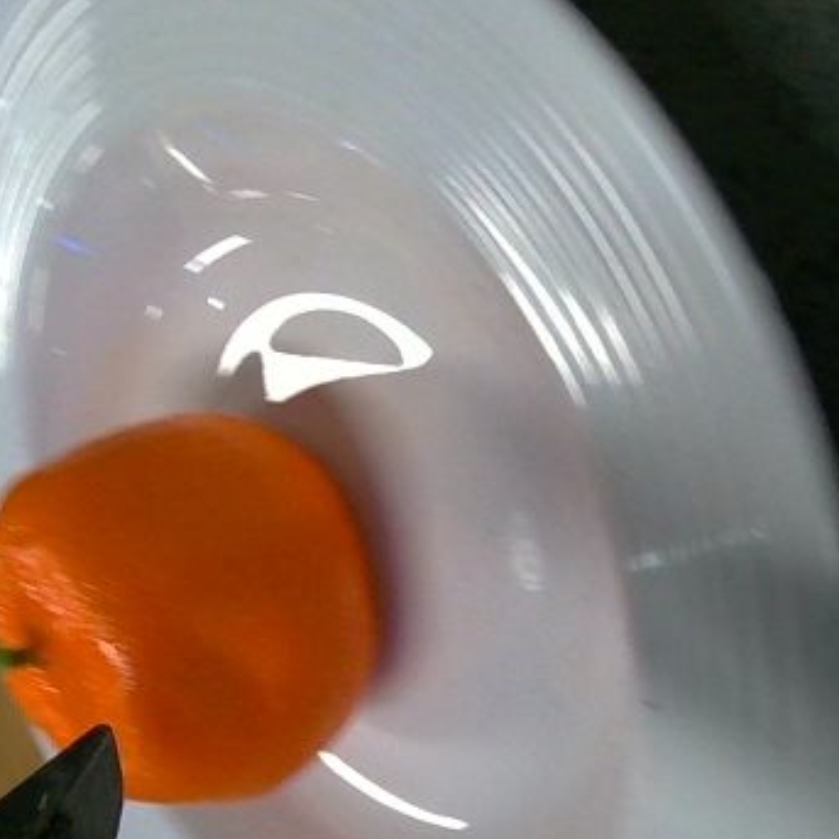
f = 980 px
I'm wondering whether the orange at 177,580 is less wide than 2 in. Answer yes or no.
no
